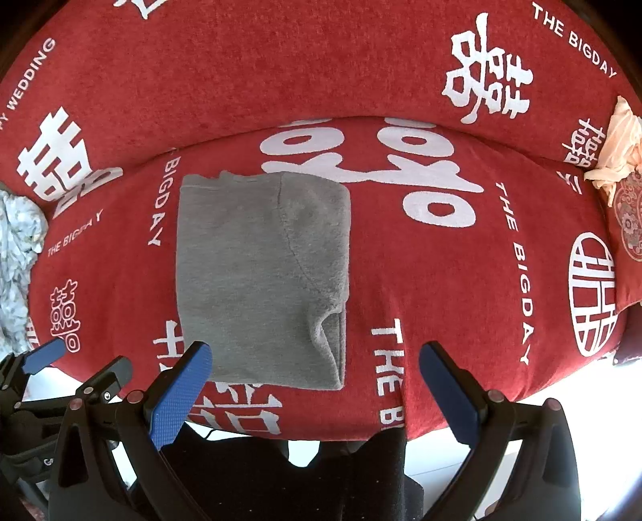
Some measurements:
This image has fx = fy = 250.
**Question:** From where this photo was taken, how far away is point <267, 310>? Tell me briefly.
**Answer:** Maybe 28.5 centimetres.

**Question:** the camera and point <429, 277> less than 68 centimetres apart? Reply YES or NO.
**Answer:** YES

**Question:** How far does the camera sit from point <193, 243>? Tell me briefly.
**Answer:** About 30.5 centimetres.

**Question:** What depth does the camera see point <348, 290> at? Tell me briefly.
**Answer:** That's 29.3 centimetres.

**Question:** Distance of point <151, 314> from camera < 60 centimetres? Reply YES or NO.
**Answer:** YES

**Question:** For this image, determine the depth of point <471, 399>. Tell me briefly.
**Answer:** I'd estimate 7.0 centimetres.

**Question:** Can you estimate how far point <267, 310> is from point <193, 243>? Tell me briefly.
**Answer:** Around 13.9 centimetres.

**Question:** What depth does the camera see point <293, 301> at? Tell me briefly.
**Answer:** Roughly 28.3 centimetres.

